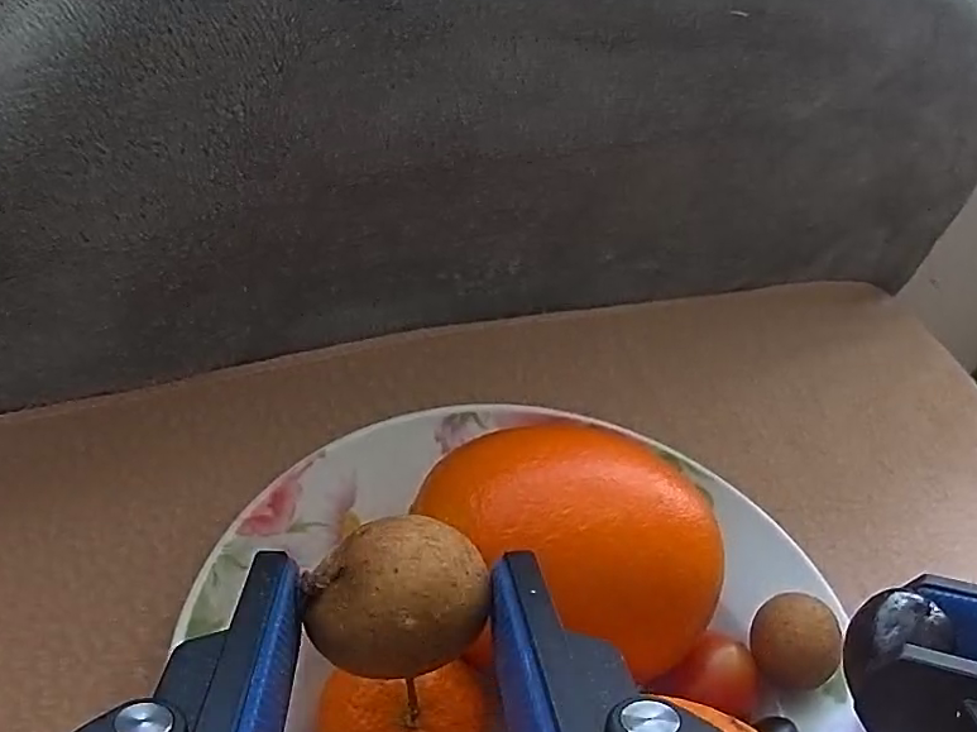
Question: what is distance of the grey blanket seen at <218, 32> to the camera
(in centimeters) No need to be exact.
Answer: About 14 cm

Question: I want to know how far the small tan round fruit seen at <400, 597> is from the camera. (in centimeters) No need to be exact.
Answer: About 11 cm

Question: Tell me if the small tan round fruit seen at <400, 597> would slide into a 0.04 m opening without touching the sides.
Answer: Yes

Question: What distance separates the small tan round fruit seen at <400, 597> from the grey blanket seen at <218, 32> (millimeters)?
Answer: About 112 mm

